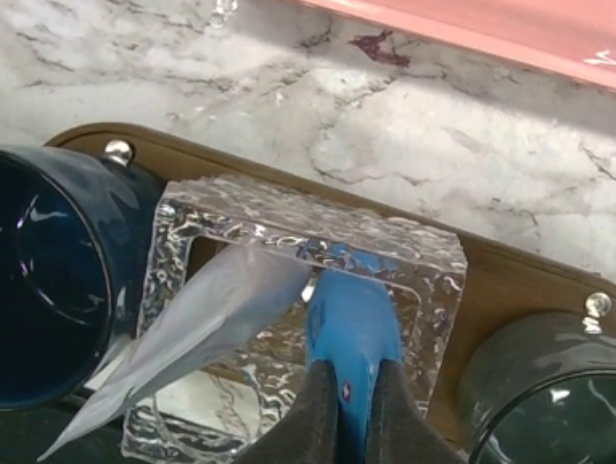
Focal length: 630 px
**Distance of point (108, 410) from the lens? Answer in inches. Round it.**
About 5 in from the camera.

**please estimate depth for point (20, 176)
Answer in inches. Round it.**
I'd estimate 10 in.

**So how far away from us is point (140, 55) in this picture? Answer in inches. Round it.**
The depth is 12 in.

